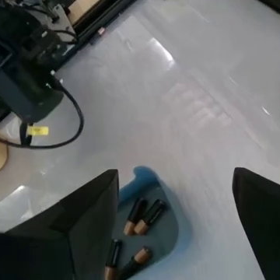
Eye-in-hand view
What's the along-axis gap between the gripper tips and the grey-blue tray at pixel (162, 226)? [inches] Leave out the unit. 6.3
